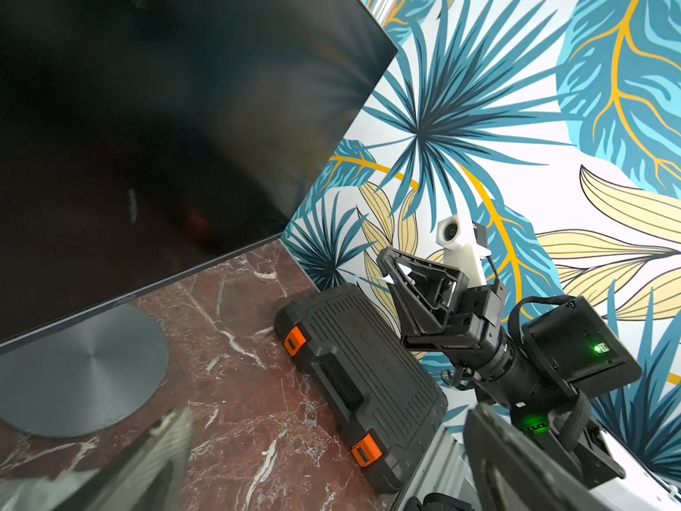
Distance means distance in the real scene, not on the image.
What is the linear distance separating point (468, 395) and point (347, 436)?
32.2 centimetres

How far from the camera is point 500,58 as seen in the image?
0.568m

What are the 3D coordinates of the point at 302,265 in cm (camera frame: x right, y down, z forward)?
(-12.8, 2.9, 94.2)

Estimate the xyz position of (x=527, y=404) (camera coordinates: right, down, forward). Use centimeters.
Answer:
(18.2, 13.6, 28.8)

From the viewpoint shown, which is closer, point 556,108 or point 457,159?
point 556,108

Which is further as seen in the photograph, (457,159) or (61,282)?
(457,159)

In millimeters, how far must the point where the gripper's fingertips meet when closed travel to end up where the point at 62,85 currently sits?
201

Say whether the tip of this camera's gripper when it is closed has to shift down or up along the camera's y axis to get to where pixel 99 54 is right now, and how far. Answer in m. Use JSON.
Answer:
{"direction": "up", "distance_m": 0.151}

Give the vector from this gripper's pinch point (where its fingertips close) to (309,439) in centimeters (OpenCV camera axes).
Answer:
(-5.3, 25.7, 41.6)

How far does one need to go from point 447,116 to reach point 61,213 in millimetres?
668

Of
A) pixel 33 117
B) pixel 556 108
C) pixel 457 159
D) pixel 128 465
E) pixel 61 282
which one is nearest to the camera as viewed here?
pixel 128 465

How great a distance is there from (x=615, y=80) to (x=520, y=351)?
48.5 cm

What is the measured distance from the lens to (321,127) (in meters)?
0.396

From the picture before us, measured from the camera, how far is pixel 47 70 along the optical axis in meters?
0.135

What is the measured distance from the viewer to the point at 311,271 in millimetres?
920

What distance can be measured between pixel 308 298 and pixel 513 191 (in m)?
0.471

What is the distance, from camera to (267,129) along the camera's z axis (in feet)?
1.000

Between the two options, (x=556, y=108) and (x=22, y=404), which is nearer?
(x=22, y=404)

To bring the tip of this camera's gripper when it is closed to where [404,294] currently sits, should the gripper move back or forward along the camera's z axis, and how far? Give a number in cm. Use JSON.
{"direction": "forward", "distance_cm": 16.7}

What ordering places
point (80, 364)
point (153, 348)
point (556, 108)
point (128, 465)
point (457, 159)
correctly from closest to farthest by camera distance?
1. point (128, 465)
2. point (80, 364)
3. point (153, 348)
4. point (556, 108)
5. point (457, 159)

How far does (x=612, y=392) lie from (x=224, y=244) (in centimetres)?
71.7

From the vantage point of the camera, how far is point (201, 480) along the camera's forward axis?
1.265ft

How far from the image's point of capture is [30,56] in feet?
0.416

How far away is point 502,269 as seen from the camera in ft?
2.005

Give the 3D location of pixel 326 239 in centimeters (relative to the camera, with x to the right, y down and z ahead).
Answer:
(-4.6, -4.7, 87.0)

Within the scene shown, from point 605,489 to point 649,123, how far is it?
0.503 meters

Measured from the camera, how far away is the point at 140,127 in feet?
0.632
